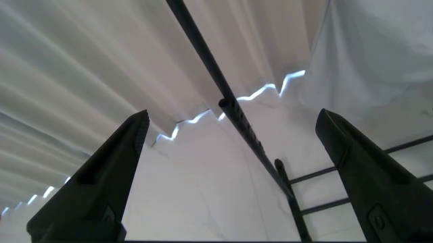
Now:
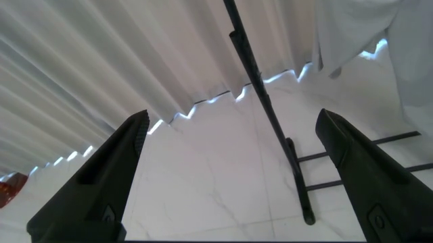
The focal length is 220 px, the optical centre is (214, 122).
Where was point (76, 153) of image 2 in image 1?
[52, 188]
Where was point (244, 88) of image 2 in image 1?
hidden
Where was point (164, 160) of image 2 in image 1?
[151, 190]
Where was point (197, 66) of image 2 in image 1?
[176, 89]
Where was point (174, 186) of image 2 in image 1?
[166, 218]
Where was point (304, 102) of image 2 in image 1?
[288, 118]
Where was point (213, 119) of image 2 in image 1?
[198, 140]
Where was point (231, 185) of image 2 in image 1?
[226, 213]
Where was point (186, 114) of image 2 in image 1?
[169, 135]
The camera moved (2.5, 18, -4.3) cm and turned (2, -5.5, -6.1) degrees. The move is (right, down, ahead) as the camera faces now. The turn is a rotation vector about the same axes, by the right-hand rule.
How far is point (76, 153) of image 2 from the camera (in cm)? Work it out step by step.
Same point in image 1: (52, 188)
Lens distortion: small
With the camera's turn undone = (52, 188) rotated by (-2, 5.5, 6.1) degrees = (75, 176)
Disparity in y = 176 - 153 = 23 px
Pixels from centre = 176 - 122 = 54 px
Depth = (focal length · move down - pixels from centre · move ahead) / disparity = (220 · 18 - 54 · (-4.3)) / 23 = (3960 - (-232.2)) / 23 = 4192.2 / 23 = 182.3 cm
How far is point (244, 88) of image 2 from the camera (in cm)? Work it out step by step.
Same point in image 1: hidden, so can't triangulate
Depth by eye ≈ 148.2 cm
